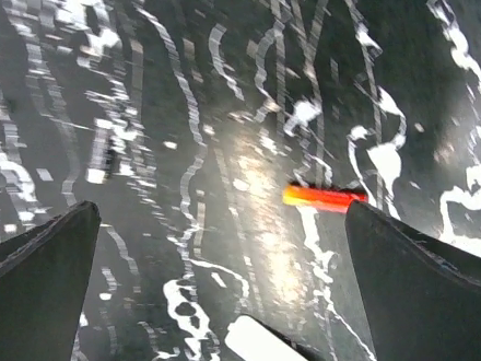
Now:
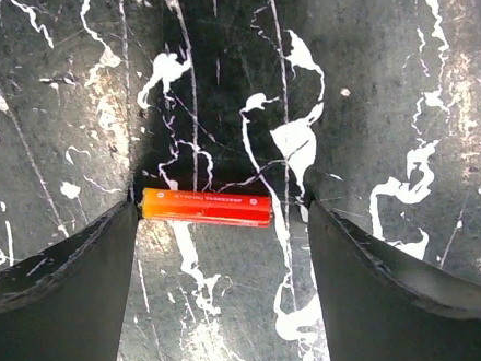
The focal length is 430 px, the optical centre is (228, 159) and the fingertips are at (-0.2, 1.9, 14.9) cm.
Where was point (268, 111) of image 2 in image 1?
[368, 140]
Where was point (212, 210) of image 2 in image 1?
[328, 200]
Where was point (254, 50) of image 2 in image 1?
[358, 101]
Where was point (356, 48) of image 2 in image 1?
[426, 99]
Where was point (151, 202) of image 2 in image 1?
[288, 194]
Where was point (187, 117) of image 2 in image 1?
[316, 142]
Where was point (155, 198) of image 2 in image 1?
[291, 192]
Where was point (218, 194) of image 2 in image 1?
[332, 191]
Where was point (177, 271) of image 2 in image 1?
[302, 246]
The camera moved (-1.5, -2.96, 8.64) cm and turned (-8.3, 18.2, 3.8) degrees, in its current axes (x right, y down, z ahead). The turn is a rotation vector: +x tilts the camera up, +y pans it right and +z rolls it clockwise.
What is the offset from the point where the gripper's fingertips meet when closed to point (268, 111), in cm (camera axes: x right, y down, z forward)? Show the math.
Match in image 1: (368, 140)
Lens distortion: small
Corrected for the turn = (368, 140) rotated by (8.3, -18.2, -3.8) degrees = (224, 74)
Parallax in x = 224 - 268 = -44 px
Pixels from centre = 224 - 228 = -4 px
Depth = (focal length * move right - pixels from centre * move ahead) / parallax = (430 * (-1.5) - (-4) * 8.64) / (-44) = (-645 - (-34.56)) / (-44) = -610.44 / (-44) = 13.9 cm
Right of the camera = (x - centre x) * depth / focal length = (268 - 228) * 13.9 / 430 = 1.3 cm
Down from the camera = (y - centre y) * depth / focal length = (111 - 159) * 13.9 / 430 = -1.6 cm
From the fingertips = (right, down, depth) - fingertips = (1.3, -1.6, 13.9) - (-0.2, 1.9, 14.9) = (1.5, -3.5, -1.0) cm
Would the fingertips close on that exact spot? no
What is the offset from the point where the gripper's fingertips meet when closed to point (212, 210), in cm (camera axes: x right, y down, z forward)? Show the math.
Match in image 1: (328, 200)
Lens distortion: small
Corrected for the turn = (328, 200) rotated by (8.3, -18.2, -3.8) degrees = (190, 135)
Parallax in y = 135 - 210 = -75 px
Pixels from centre = 135 - 159 = -24 px
Depth = (focal length * move down - pixels from centre * move ahead) / parallax = (430 * (-2.96) - (-24) * 8.64) / (-75) = (-1272.8 - (-207.36)) / (-75) = -1065.44 / (-75) = 14.2 cm
Right of the camera = (x - centre x) * depth / focal length = (212 - 228) * 14.2 / 430 = -0.5 cm
Down from the camera = (y - centre y) * depth / focal length = (210 - 159) * 14.2 / 430 = 1.7 cm
From the fingertips = (right, down, depth) - fingertips = (-0.5, 1.7, 14.2) - (-0.2, 1.9, 14.9) = (-0.3, -0.2, -0.7) cm
Would the fingertips close on that exact spot? yes
